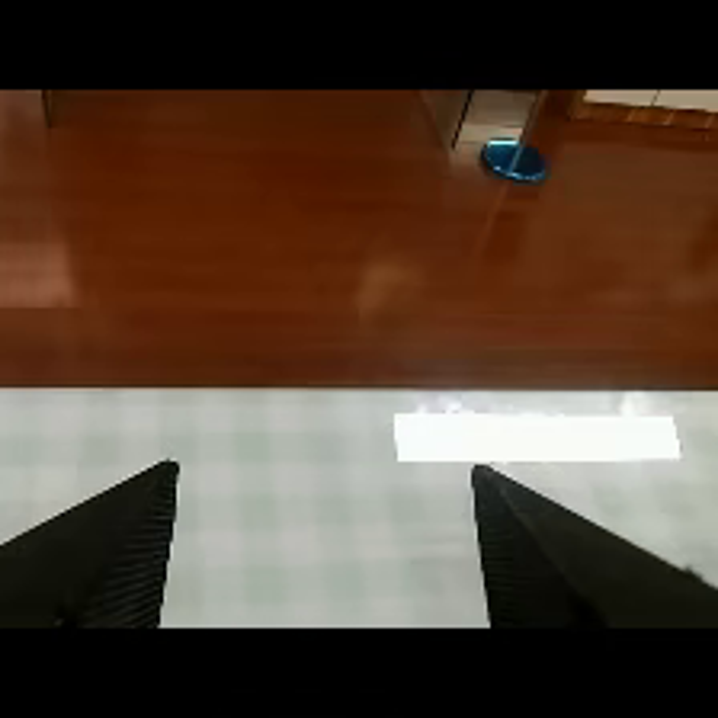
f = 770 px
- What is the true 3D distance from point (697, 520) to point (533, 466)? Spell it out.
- One hundred eighty-eight millimetres.
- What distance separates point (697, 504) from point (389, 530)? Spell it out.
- Three hundred sixty-four millimetres.
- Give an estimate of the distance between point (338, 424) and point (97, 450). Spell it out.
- Two hundred fifty-eight millimetres.
